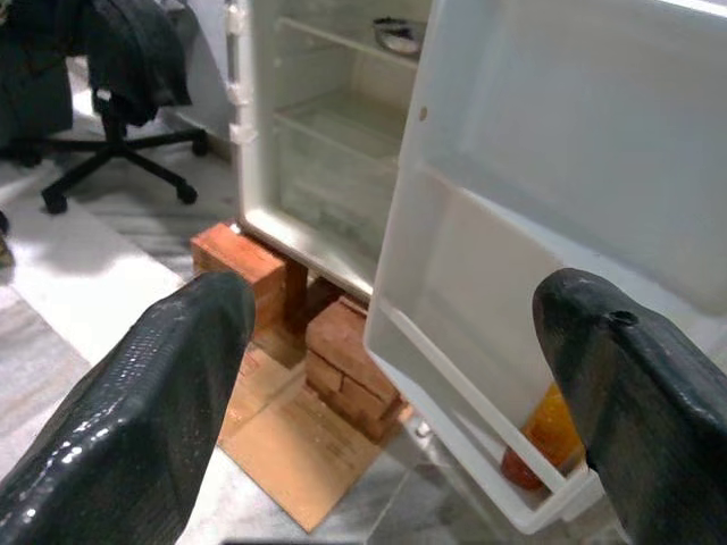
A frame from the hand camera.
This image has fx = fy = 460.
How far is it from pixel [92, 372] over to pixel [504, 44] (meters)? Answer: 0.493 m
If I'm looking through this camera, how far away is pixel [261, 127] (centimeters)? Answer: 90.9 cm
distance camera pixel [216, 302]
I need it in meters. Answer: 0.082 m
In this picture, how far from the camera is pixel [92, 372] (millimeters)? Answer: 63 mm
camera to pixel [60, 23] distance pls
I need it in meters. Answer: 0.997 m
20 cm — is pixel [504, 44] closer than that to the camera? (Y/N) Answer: N
